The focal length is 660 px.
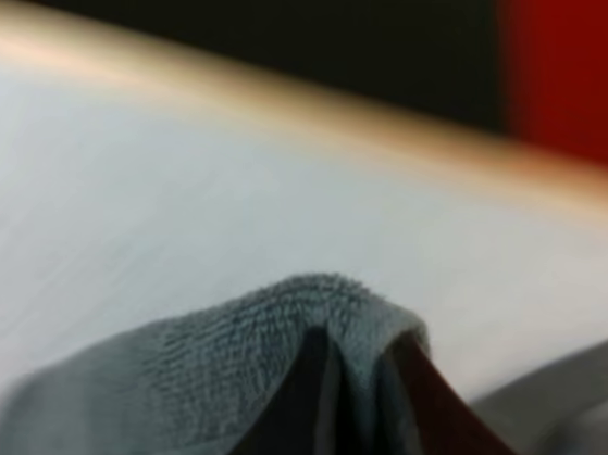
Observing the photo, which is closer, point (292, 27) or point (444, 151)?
point (444, 151)

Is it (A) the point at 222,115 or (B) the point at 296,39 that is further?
(B) the point at 296,39

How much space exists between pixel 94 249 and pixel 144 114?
0.466 feet

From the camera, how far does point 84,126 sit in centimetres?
57.6

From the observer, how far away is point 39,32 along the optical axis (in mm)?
646

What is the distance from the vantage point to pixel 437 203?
0.538 m

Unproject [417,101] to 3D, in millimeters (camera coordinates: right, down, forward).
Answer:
(129, -144, 755)

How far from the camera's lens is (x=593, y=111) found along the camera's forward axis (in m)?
0.772

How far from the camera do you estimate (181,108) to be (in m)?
0.591

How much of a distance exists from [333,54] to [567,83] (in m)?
0.272

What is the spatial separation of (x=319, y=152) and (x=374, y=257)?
112mm

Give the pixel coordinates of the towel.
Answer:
(236, 380)

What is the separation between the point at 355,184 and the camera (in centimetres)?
54.7

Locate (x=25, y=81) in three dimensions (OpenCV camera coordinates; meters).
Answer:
(-0.249, -0.131, 0.604)

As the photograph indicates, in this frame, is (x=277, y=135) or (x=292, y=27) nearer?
(x=277, y=135)

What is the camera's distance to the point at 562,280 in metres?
0.503

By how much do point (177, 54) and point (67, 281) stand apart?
27.7cm

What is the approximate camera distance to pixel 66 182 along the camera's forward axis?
0.542 meters
